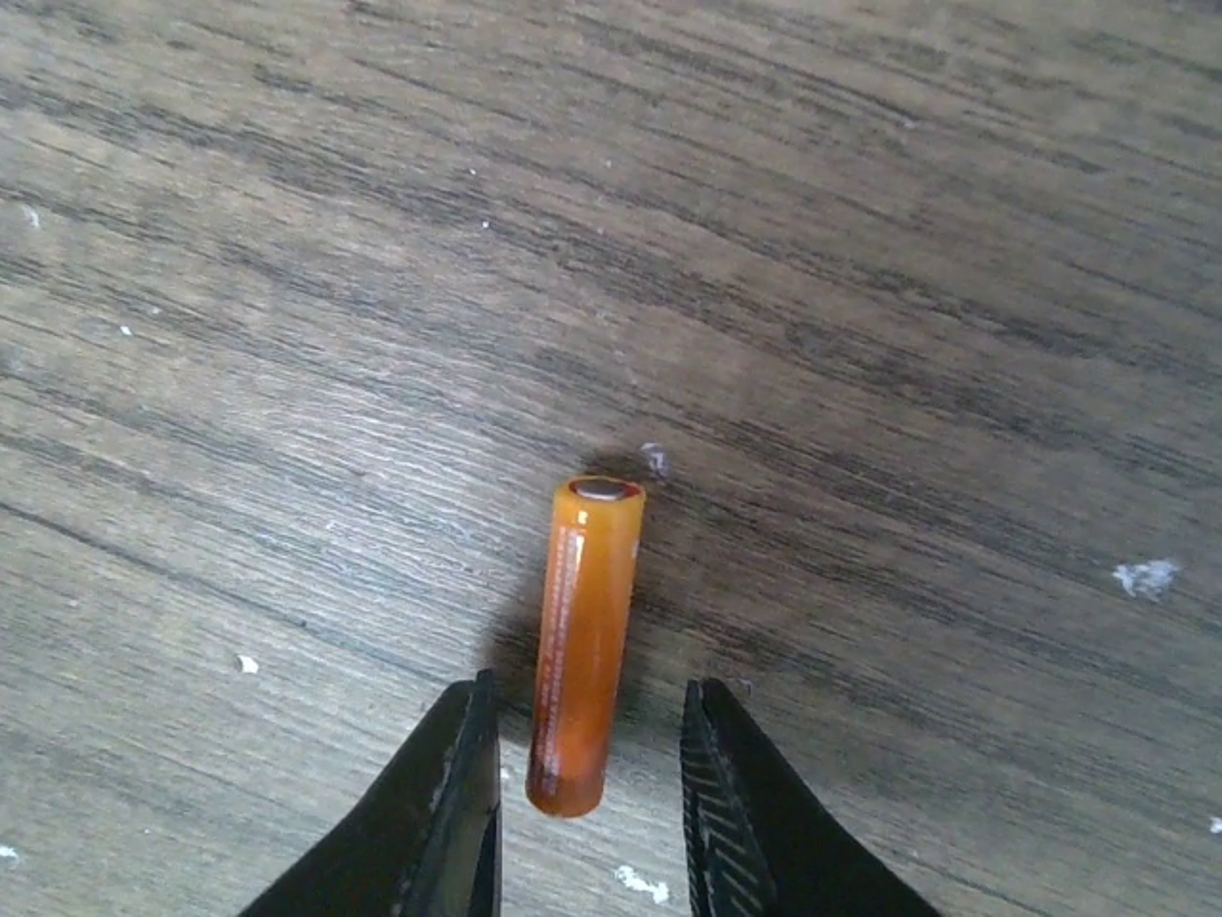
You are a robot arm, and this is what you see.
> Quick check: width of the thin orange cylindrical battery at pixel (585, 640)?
0.4 inches
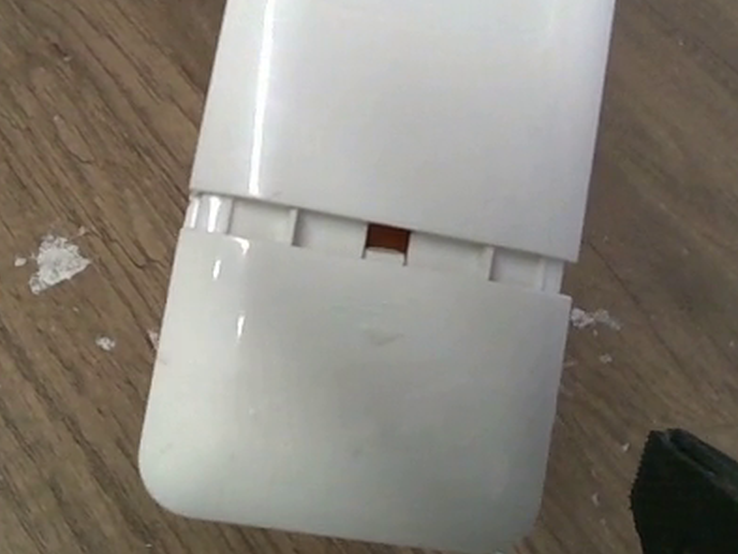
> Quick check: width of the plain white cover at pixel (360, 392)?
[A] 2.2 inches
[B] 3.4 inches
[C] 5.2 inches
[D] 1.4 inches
[D] 1.4 inches
